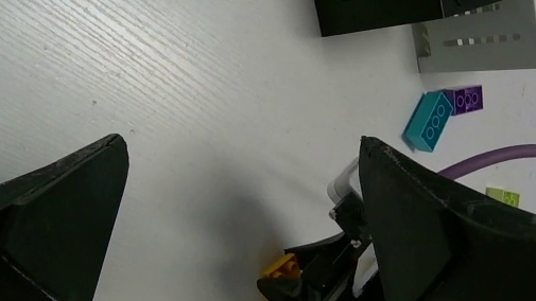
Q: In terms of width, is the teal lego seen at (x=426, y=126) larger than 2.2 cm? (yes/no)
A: yes
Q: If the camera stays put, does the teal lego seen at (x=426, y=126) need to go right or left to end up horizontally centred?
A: left
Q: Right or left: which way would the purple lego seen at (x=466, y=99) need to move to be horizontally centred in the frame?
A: left
